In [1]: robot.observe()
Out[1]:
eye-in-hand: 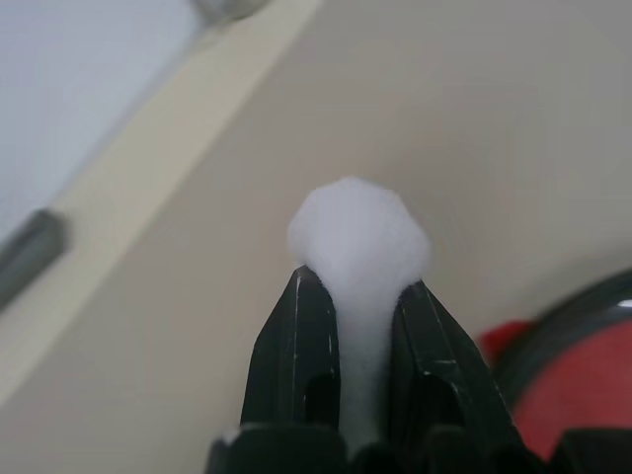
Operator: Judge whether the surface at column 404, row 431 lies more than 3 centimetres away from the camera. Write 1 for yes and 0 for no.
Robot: 1
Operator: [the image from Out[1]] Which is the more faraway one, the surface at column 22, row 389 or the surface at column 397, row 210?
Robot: The surface at column 22, row 389
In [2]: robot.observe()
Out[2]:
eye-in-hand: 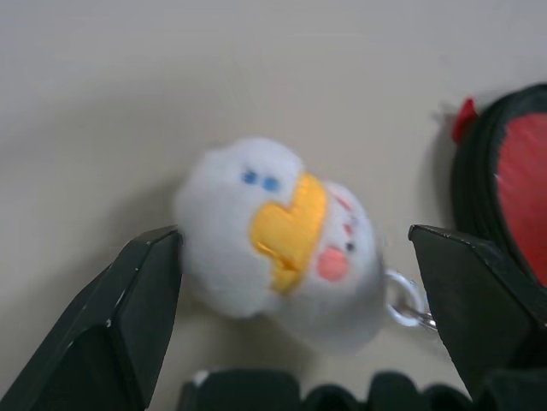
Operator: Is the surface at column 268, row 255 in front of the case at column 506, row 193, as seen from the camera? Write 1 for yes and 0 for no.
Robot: 1
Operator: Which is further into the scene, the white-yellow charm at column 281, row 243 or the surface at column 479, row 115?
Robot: The surface at column 479, row 115
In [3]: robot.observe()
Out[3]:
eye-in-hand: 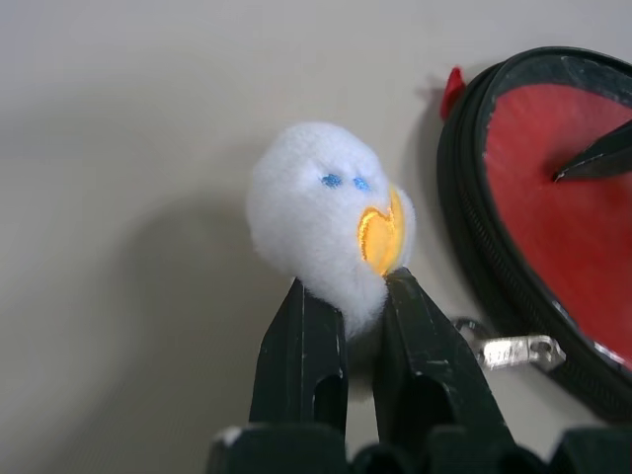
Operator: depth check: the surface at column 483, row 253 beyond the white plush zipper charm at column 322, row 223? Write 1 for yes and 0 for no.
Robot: 1
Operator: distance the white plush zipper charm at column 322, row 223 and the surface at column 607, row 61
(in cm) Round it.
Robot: Approx. 20 centimetres
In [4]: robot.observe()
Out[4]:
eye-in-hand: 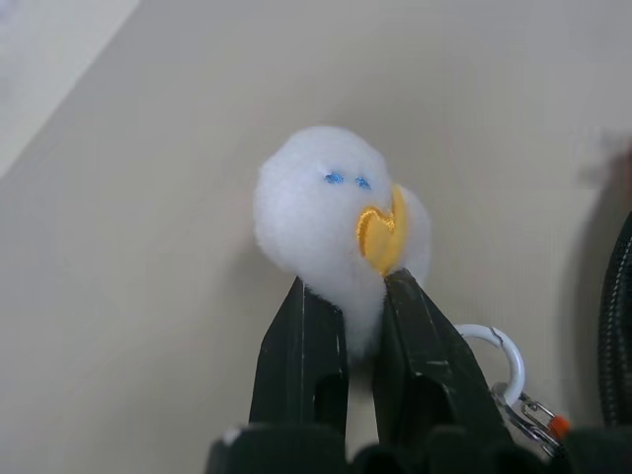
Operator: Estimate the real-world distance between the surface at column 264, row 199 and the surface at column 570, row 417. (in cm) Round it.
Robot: Approx. 9 centimetres
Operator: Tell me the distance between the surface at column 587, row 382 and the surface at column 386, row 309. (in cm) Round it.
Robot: Approx. 7 centimetres
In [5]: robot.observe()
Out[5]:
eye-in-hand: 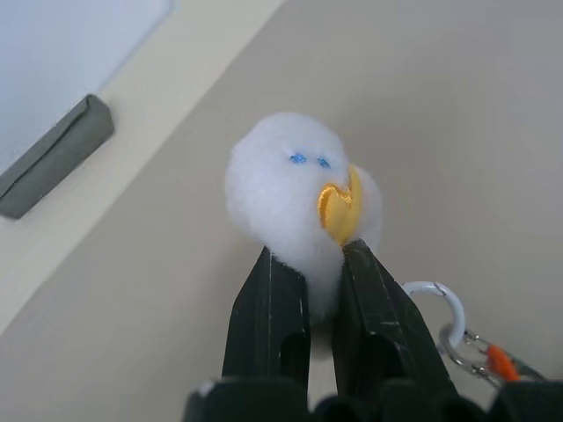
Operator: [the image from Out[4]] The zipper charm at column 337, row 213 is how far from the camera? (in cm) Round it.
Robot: Approx. 8 centimetres
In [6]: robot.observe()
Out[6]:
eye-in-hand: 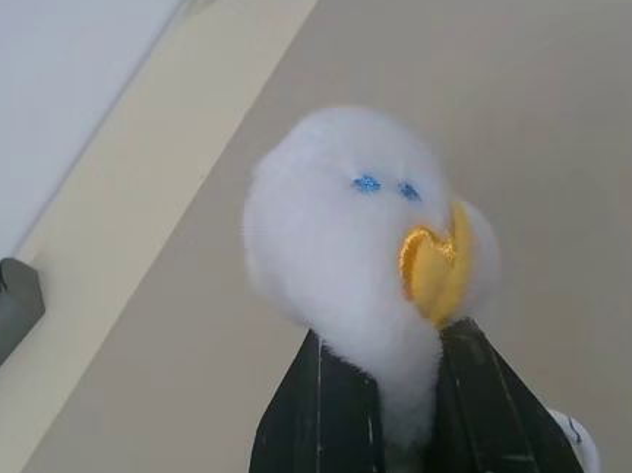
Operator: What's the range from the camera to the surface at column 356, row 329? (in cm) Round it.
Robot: Approx. 7 centimetres
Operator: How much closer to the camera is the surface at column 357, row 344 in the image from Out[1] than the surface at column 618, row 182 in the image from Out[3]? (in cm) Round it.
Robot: 9 centimetres
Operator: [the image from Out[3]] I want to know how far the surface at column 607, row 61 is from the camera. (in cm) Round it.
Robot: Approx. 19 centimetres
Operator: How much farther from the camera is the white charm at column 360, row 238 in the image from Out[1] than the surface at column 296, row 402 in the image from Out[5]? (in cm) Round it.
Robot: 3 centimetres
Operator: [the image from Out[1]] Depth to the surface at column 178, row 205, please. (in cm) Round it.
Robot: Approx. 31 centimetres
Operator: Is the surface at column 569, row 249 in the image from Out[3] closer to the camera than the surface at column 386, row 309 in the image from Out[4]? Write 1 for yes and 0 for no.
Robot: 0
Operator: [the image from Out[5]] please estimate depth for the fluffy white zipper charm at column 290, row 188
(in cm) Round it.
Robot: Approx. 7 centimetres
